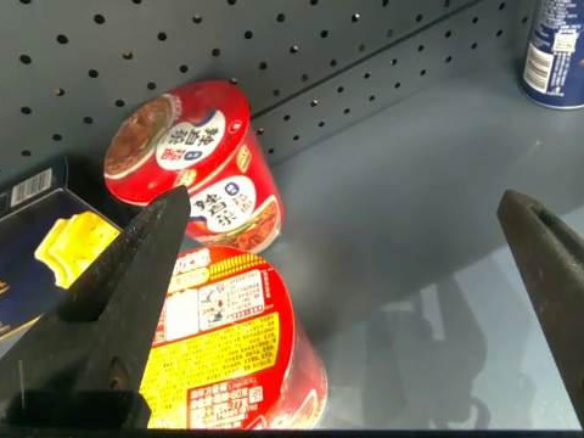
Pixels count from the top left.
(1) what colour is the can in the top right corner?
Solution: the can is dark blue with some white on it.
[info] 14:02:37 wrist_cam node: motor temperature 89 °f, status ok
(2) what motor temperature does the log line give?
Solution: 89 °f
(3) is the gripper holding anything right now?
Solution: no, nothing between the jaws
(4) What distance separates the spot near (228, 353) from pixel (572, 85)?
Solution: 289mm
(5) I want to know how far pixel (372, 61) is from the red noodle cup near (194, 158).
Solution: 169mm
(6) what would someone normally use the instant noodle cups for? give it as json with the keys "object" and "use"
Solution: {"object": "instant noodle cup", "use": "making a quick meal of noodles by adding hot water"}
